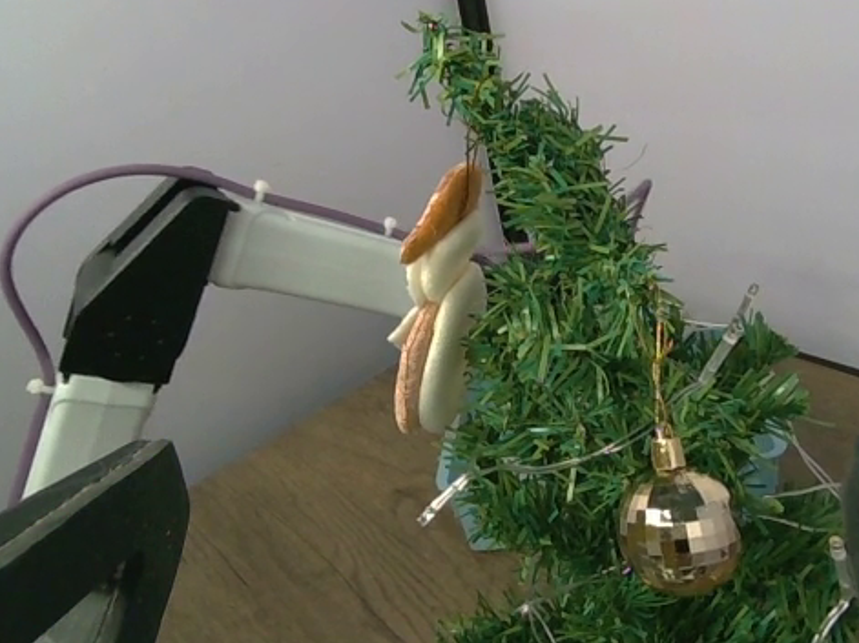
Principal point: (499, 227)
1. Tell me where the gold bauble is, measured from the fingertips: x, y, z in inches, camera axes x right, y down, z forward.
2.0, 2.2, 4.3
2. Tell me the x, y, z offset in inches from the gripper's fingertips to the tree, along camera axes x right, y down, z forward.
0.8, 0.3, 6.2
